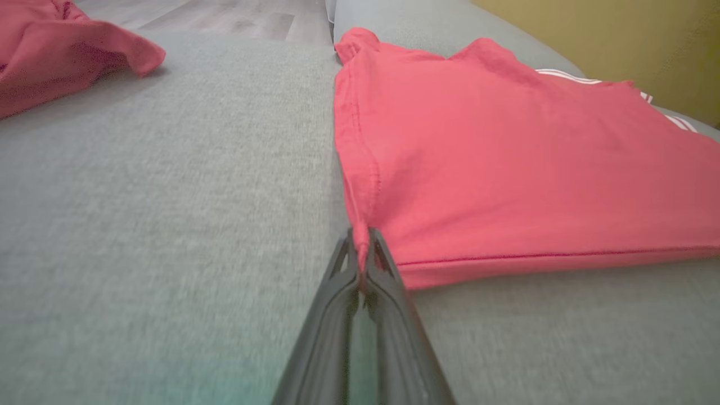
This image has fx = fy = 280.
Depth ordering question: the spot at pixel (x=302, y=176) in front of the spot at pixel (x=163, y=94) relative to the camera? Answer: yes
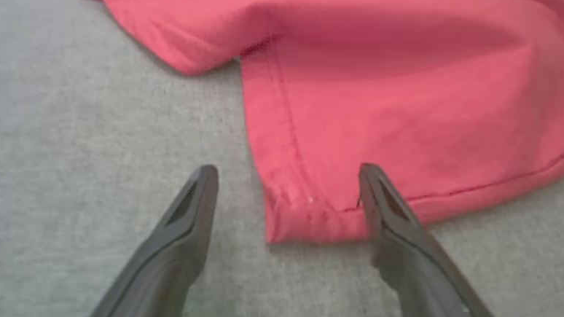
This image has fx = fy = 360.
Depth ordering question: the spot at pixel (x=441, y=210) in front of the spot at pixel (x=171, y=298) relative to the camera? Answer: no
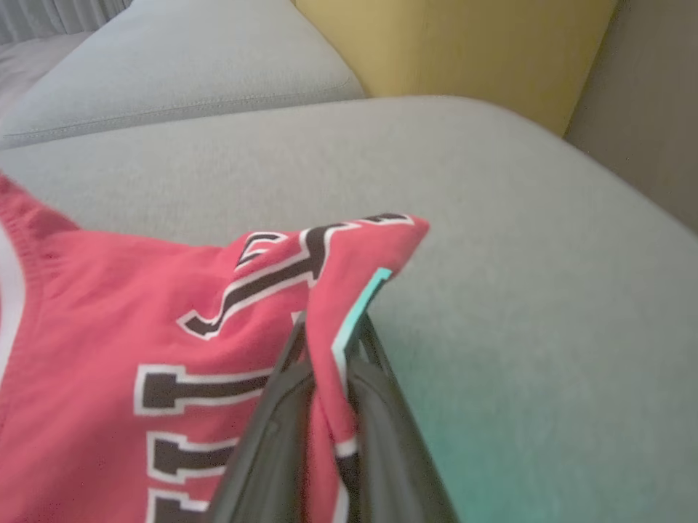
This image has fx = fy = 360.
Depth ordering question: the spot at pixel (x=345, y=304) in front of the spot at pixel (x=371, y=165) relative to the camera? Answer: yes
